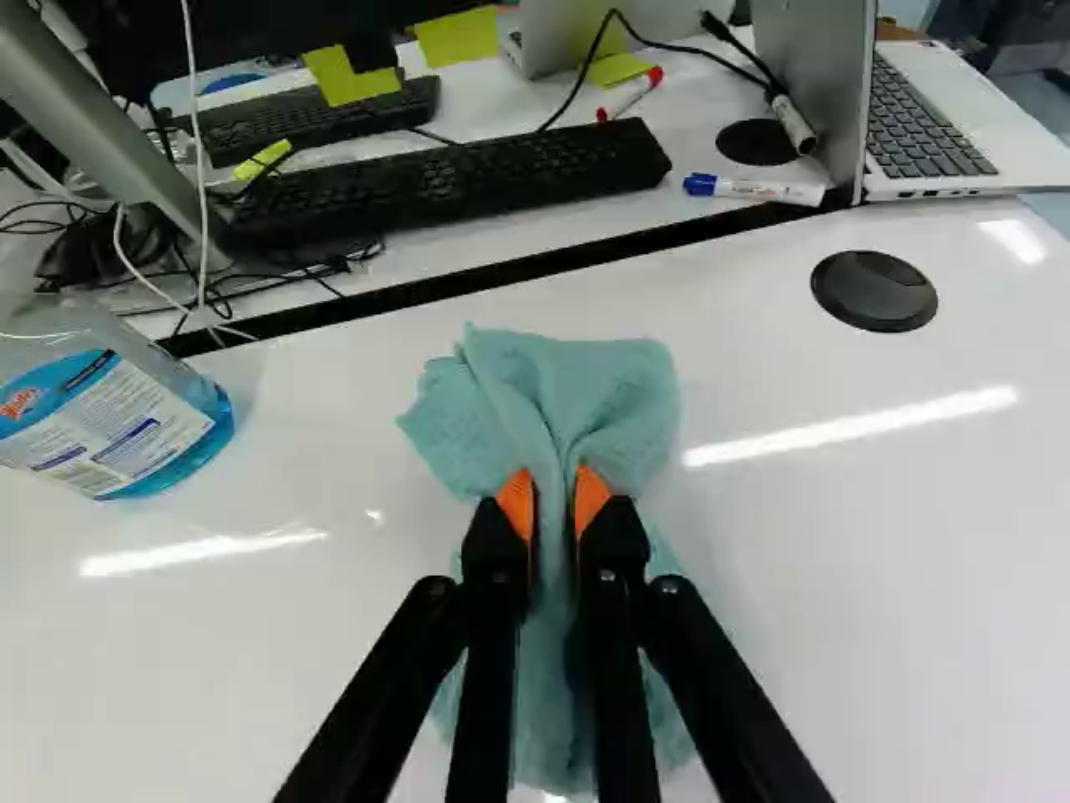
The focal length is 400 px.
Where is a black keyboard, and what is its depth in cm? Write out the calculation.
Location: (455, 183)
Edge pixels: (231, 222), (659, 149)
Span in the image = sqrt((659 - 231)^2 + (222 - 149)^2) = 434 px
Real span: about 42.9 cm
Distance from the camera = focal length * real span / span in the image = 400 * 42.9 / 434 = 39.5 cm
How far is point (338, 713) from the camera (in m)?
0.09
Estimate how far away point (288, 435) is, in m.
0.31
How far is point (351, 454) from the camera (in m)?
0.29
